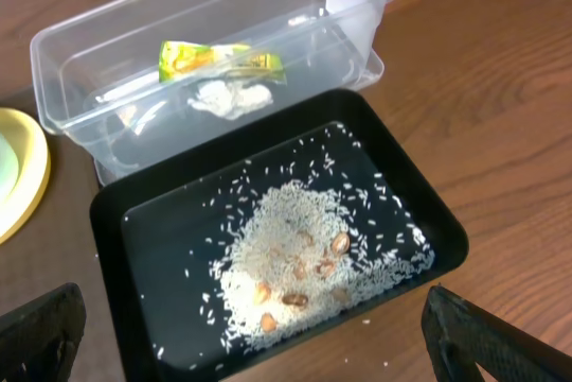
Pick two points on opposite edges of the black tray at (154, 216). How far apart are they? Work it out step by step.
Real span: about 27.1 cm
Opposite edges: (110, 305), (418, 172)
Span in the image = sqrt((418 - 110)^2 + (305 - 172)^2) = 335 px
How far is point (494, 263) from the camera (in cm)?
27.5
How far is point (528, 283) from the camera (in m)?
0.266
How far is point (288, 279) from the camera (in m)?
0.286
